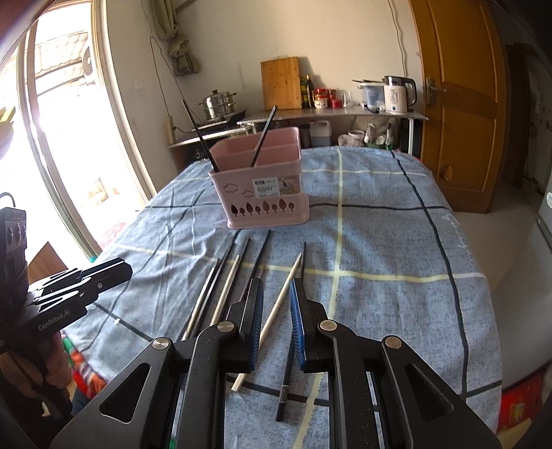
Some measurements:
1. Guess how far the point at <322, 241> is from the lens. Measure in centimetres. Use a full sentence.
From the viewpoint of this photo, the point at <322, 241> is 30.7 centimetres away.
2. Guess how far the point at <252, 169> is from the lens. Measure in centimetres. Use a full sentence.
From the viewpoint of this photo, the point at <252, 169> is 30.2 centimetres away.
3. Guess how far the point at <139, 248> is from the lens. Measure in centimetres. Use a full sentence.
From the viewpoint of this photo, the point at <139, 248> is 38.9 centimetres away.
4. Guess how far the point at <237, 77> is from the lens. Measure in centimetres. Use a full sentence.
From the viewpoint of this photo, the point at <237, 77> is 141.8 centimetres away.
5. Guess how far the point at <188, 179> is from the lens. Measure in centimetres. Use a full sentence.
From the viewpoint of this photo, the point at <188, 179> is 63.1 centimetres away.
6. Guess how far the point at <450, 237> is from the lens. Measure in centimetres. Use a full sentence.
From the viewpoint of this photo, the point at <450, 237> is 24.8 centimetres away.
